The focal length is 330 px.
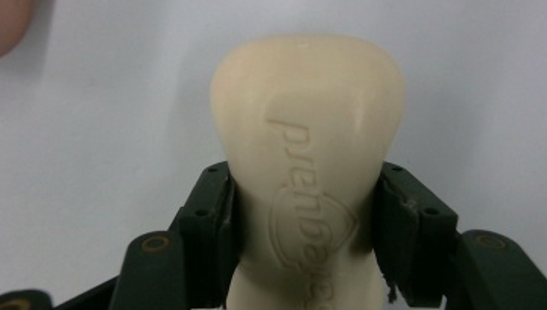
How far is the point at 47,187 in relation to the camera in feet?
0.401

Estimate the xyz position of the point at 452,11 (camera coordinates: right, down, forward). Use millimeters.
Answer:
(62, -50, 115)

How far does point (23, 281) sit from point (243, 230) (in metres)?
0.103

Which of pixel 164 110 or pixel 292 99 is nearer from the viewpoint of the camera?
pixel 292 99

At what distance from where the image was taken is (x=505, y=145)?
123 mm

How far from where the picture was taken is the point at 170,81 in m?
0.117

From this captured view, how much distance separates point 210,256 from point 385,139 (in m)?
0.050

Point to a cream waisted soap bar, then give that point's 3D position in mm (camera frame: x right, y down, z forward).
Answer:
(307, 178), at (8, 6, 78)

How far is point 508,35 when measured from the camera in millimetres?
117

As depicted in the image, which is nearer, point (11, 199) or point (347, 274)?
point (347, 274)

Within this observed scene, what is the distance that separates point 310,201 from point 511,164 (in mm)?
94

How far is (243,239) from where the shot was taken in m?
0.088

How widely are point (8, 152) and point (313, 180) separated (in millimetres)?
114

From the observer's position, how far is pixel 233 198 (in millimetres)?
85

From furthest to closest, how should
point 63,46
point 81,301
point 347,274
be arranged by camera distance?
point 63,46 → point 347,274 → point 81,301

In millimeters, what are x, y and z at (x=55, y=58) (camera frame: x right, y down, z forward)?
(-76, -33, 115)

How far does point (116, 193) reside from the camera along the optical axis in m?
0.123

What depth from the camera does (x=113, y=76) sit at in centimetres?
11.6
